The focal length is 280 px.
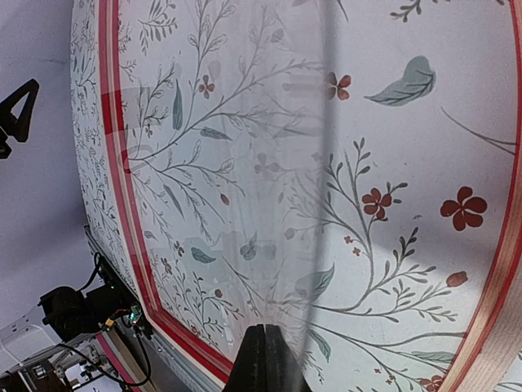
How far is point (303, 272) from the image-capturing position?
0.464ft

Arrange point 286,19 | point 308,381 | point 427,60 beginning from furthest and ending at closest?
point 308,381 > point 286,19 > point 427,60

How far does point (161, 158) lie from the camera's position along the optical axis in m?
0.21

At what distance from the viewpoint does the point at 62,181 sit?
479 mm

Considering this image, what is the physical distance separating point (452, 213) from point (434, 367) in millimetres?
81

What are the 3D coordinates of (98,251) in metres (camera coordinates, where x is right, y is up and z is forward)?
(-0.345, -0.118, 0.506)

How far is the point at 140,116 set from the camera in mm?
219

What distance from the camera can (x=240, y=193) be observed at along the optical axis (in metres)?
0.16

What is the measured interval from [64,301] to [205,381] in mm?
262

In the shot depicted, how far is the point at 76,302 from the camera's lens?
36.1 cm

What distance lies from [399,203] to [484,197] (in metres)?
0.03

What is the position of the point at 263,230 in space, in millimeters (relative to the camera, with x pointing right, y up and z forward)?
(1, -19, 153)

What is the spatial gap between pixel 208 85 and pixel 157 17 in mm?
86

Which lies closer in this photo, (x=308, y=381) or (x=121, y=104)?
(x=308, y=381)

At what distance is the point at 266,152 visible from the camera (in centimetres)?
13.6

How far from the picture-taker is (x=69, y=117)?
452 mm

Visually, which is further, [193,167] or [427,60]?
[193,167]
